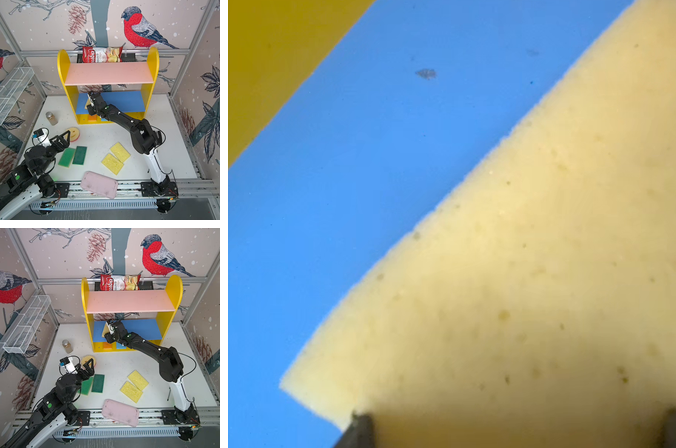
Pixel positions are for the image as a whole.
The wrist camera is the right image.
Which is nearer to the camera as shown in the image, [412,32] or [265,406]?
[265,406]

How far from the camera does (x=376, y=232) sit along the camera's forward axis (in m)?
0.14

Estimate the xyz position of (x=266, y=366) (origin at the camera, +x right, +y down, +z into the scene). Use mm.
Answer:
(-42, 30, 130)

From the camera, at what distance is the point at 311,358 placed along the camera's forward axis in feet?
0.35

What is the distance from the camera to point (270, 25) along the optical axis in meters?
0.14

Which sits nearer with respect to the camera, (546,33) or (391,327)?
(391,327)

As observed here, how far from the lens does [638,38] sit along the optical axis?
0.354 ft

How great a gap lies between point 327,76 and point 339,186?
37mm

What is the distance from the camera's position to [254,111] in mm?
151

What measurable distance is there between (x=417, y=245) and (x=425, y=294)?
10 millimetres

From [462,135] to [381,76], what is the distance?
0.112 ft

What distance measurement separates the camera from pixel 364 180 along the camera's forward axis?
142mm

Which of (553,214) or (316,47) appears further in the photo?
(316,47)

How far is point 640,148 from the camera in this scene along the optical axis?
0.327ft

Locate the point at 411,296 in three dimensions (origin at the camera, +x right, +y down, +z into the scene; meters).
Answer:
(-0.007, 0.013, 0.102)

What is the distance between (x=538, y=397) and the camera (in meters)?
0.09

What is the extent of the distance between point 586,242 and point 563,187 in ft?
0.04
